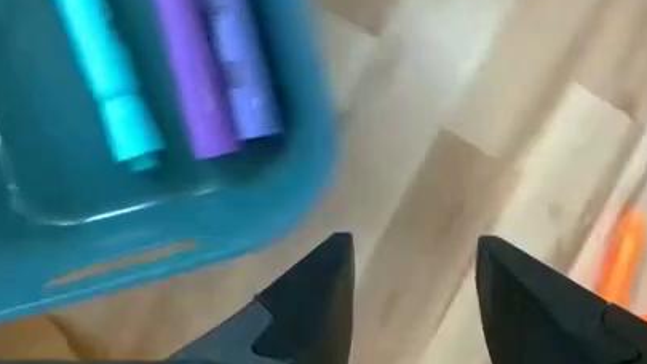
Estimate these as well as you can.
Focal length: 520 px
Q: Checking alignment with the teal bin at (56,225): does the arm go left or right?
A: left
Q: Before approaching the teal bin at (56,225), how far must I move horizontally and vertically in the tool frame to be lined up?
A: left: 13.4 centimetres, down: 3.2 centimetres
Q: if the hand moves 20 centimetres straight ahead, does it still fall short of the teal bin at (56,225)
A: no
